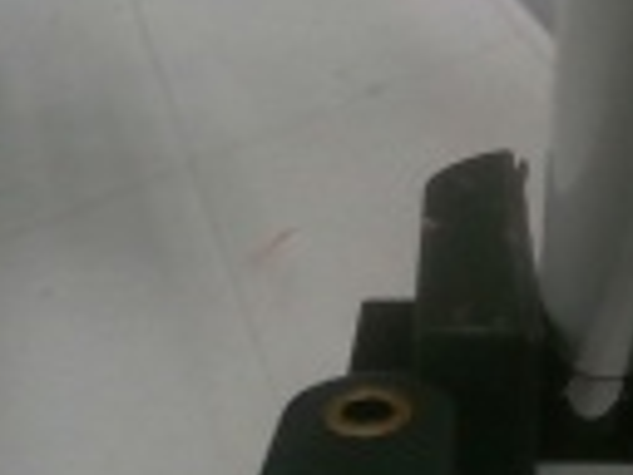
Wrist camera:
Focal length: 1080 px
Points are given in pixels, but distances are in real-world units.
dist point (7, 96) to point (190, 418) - 0.140 m
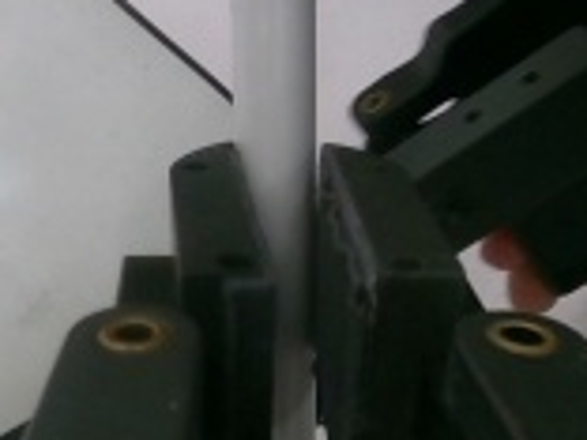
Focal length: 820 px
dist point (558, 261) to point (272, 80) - 0.080 m
